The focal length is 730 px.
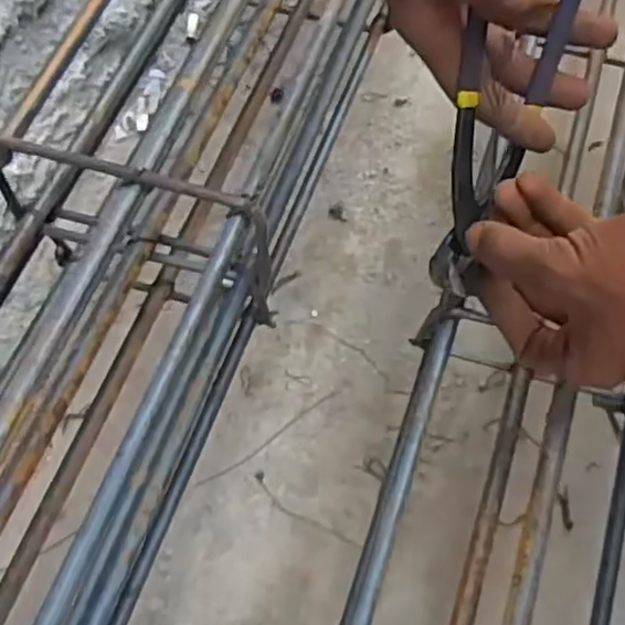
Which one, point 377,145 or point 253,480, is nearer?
point 253,480

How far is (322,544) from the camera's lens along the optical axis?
467mm

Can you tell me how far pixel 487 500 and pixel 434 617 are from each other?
11.2 centimetres

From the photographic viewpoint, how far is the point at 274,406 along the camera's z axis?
511mm

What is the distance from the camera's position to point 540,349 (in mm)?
331

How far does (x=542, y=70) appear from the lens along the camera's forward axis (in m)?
0.356

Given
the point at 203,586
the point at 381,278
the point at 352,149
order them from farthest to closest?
the point at 352,149
the point at 381,278
the point at 203,586

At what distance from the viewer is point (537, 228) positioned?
333 mm

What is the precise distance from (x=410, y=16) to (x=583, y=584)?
0.353m

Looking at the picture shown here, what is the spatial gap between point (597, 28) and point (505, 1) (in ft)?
0.269

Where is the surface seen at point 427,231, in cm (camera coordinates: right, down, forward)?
(9.2, -6.4, 57.4)

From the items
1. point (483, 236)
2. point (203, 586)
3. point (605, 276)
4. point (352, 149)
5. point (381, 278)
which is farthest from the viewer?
point (352, 149)

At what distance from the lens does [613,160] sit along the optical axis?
1.360 feet

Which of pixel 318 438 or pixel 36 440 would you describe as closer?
pixel 36 440

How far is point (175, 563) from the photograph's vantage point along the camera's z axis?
466 millimetres

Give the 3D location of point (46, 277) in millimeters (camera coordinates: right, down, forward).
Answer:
(-199, -26, 552)

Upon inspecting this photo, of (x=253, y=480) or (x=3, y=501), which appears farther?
(x=253, y=480)

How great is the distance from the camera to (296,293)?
0.548 metres

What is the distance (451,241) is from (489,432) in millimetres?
194

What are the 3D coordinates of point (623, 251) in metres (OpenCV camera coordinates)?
(0.117, -0.023, 0.269)

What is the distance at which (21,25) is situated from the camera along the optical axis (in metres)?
0.494

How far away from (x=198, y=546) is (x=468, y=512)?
0.178m

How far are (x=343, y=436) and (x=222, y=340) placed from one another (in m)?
0.171
